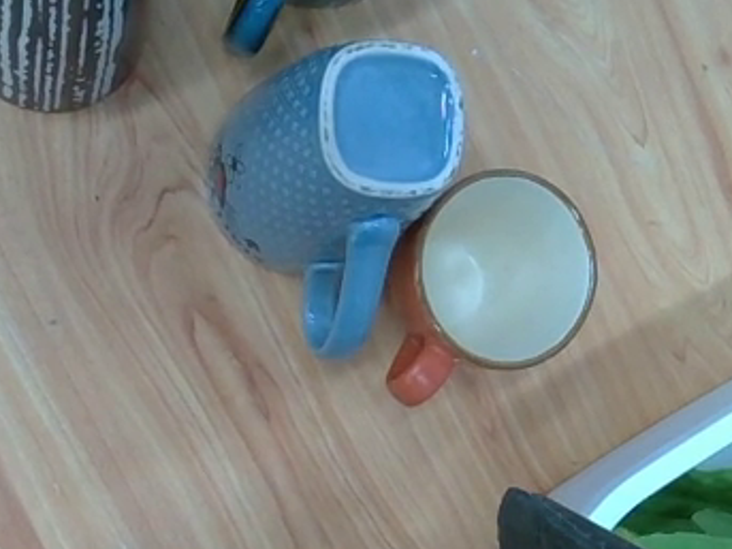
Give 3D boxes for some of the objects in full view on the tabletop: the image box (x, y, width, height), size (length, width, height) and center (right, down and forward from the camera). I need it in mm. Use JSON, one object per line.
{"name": "blue mug", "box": [207, 41, 258, 318], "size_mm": [82, 58, 88], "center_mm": [-22, -21, 296]}

